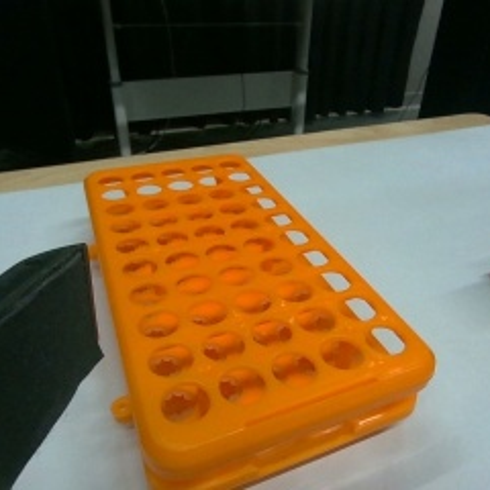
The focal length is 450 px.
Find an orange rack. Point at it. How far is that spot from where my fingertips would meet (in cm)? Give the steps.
Where the fingertips would meet: pixel (305, 275), depth ≈ 11.4 cm
Orange rack: pixel (278, 364), depth ≈ 18.6 cm
Forward = object depth - fingertip depth = 18.6 - 11.4 = 7.2 cm
Right of the fingertips ≈ -0.5 cm
Down from the fingertips ≈ 4.2 cm
Total distance = √(forward² + right² + down²) = √(7.2² + (-0.5)² + 4.2²) = 8.4 cm
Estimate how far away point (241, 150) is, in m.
0.555
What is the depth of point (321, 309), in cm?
21.3
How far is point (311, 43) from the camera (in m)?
2.274
